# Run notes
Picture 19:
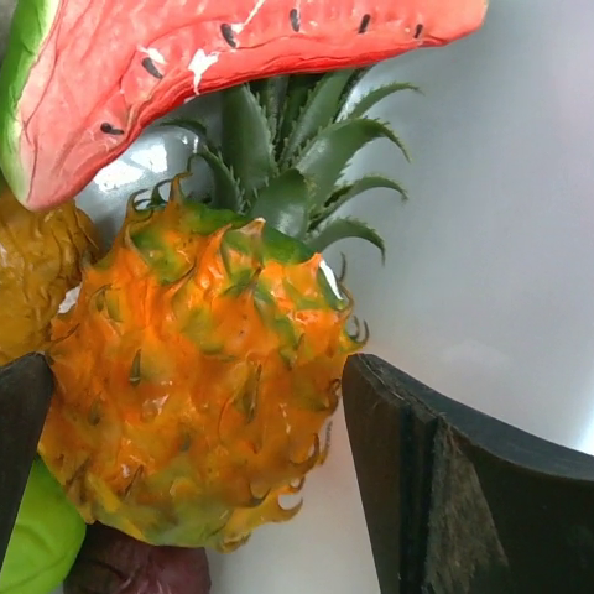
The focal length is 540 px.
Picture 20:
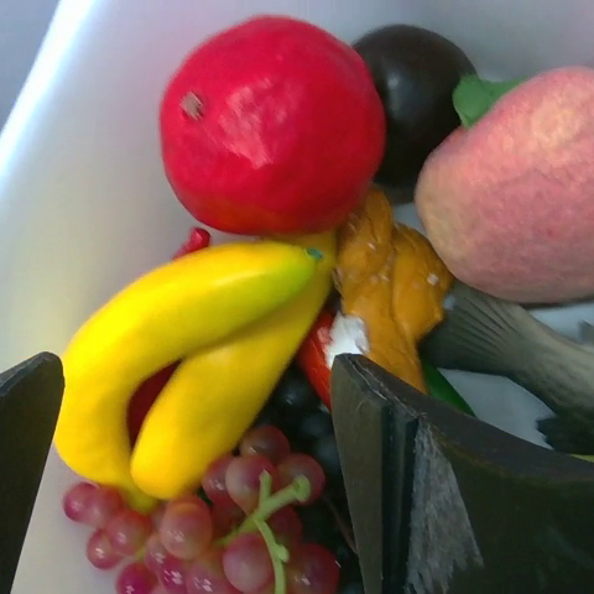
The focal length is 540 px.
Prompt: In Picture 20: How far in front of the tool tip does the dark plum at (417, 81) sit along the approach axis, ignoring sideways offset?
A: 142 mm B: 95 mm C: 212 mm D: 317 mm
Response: B

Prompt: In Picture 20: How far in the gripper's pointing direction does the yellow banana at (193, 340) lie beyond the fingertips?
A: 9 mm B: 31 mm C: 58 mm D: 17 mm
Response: B

